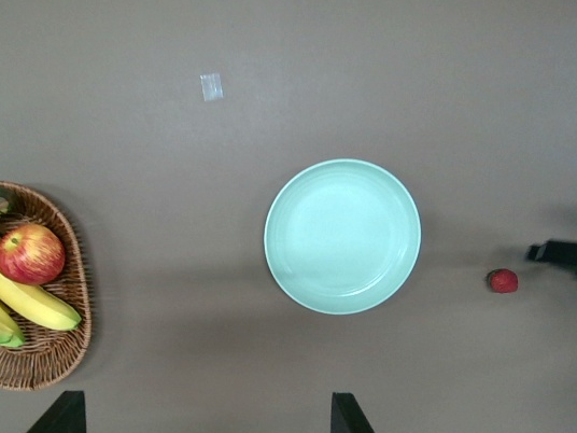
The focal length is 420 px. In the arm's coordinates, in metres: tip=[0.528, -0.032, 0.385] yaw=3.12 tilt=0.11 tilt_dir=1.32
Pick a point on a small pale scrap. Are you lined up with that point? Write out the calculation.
Small pale scrap: at (211, 86)
Going straight down, the gripper lands at: (235, 232)
Offset right in the picture ≈ -0.027 m
Offset up in the picture ≈ 0.183 m
Picture right, in the arm's axes = (cos(yaw), sin(yaw)) = (cos(3.12), sin(3.12)) = (-1.000, 0.022)
Picture up, in the arm's axes = (-sin(yaw), cos(yaw)) = (-0.022, -1.000)
Move = offset right × picture right + offset up × picture up = -0.027 × (-1.000, 0.022) + 0.183 × (-0.022, -1.000) = (0.023, -0.184) m
Target = tip + move = (0.528, -0.032) + (0.023, -0.184) = (0.551, -0.216) m
Length of the move = √(0.023² + (-0.184)²) = 0.185 m
Lined up (within 0.02 m)? 0.185 ≥ 0.02, so no
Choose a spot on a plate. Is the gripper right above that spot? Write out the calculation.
Plate: at (342, 236)
Going straight down, the gripper lands at: (235, 232)
Offset right in the picture ≈ 0.139 m
Offset up in the picture ≈ -0.007 m
Picture right, in the arm's axes = (cos(yaw), sin(yaw)) = (cos(3.12), sin(3.12)) = (-1.000, 0.022)
Picture up, in the arm's axes = (-sin(yaw), cos(yaw)) = (-0.022, -1.000)
Move = offset right × picture right + offset up × picture up = 0.139 × (-1.000, 0.022) + (-0.007) × (-0.022, -1.000) = (-0.139, 0.010) m
Target = tip + move = (0.528, -0.032) + (-0.139, 0.010) = (0.389, -0.022) m
Length of the move = √((-0.139)² + 0.010²) = 0.139 m
Lined up (within 0.02 m)? 0.139 ≥ 0.02, so no
